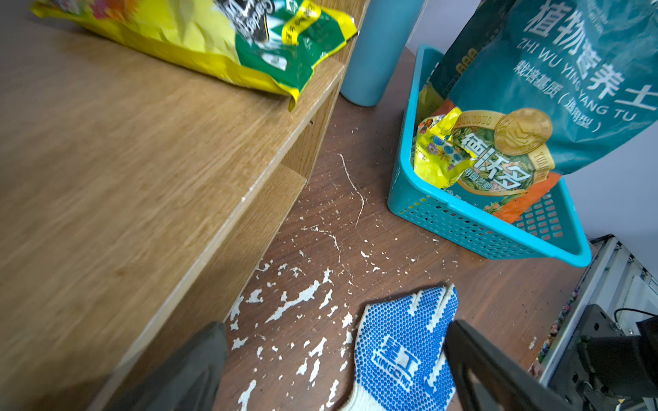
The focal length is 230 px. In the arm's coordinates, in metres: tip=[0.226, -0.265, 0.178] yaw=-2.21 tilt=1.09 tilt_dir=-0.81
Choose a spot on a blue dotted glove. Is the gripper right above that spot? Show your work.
Blue dotted glove: at (403, 373)
Spot straight below the gripper: (279, 353)
Gap right in the image ~ 0.131 m
Gap up in the image ~ -0.016 m
Image right, in the arm's axes = (cos(yaw), sin(yaw)) = (cos(-2.21), sin(-2.21)) = (-0.597, -0.803)
Image up, in the arm's axes = (-sin(yaw), cos(yaw)) = (0.803, -0.597)
Move = gap right * image right + gap up * image up = 0.131 * (-0.597, -0.803) + (-0.016) * (0.803, -0.597) = (-0.091, -0.096) m
Target = tip + move = (0.226, -0.265) + (-0.091, -0.096) = (0.135, -0.361) m
Distance to move = sqrt((-0.091)**2 + (-0.096)**2) = 0.132 m
Lined up (within 0.02 m)? 0.132 >= 0.02, so no
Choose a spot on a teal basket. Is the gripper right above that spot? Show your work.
Teal basket: at (533, 243)
Spot straight below the gripper: (279, 353)
Gap right in the image ~ 0.259 m
Gap up in the image ~ 0.097 m
Image right, in the arm's axes = (cos(yaw), sin(yaw)) = (cos(-2.21), sin(-2.21)) = (-0.597, -0.803)
Image up, in the arm's axes = (-sin(yaw), cos(yaw)) = (0.803, -0.597)
Move = gap right * image right + gap up * image up = 0.259 * (-0.597, -0.803) + 0.097 * (0.803, -0.597) = (-0.077, -0.266) m
Target = tip + move = (0.226, -0.265) + (-0.077, -0.266) = (0.149, -0.531) m
Distance to move = sqrt((-0.077)**2 + (-0.266)**2) = 0.277 m
Lined up (within 0.02 m)? 0.277 >= 0.02, so no
